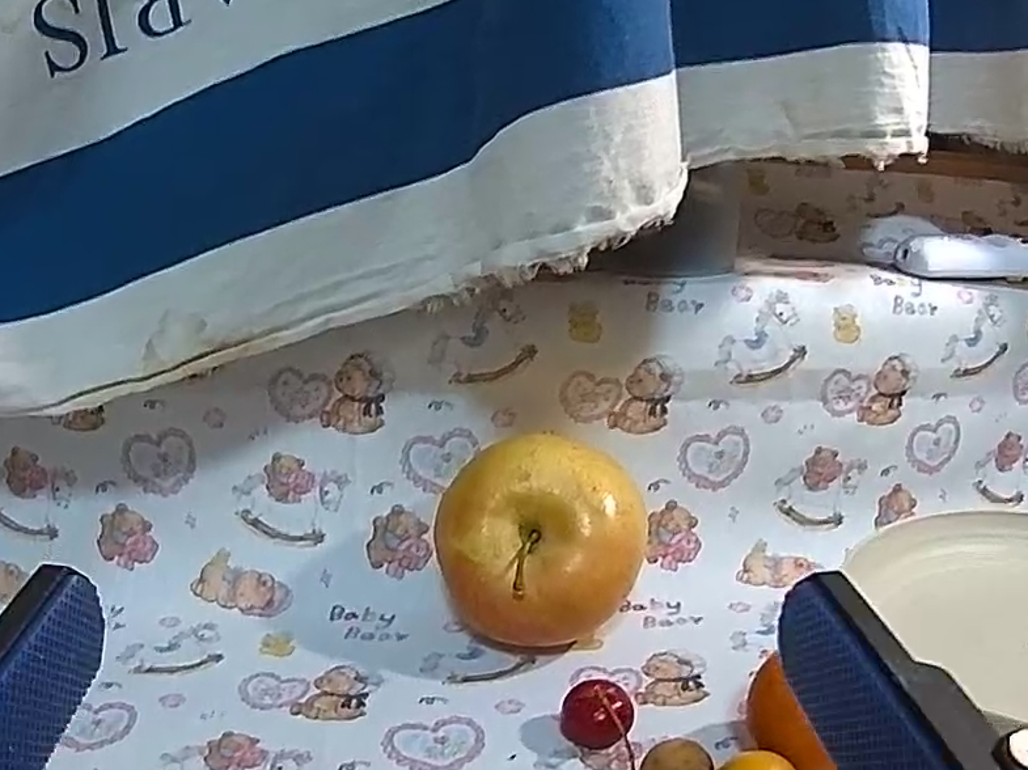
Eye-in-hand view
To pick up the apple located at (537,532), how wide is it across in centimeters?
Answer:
8.5 cm.
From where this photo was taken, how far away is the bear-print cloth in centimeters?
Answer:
30.0 cm.
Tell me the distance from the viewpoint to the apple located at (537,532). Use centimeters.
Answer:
31.2 cm.
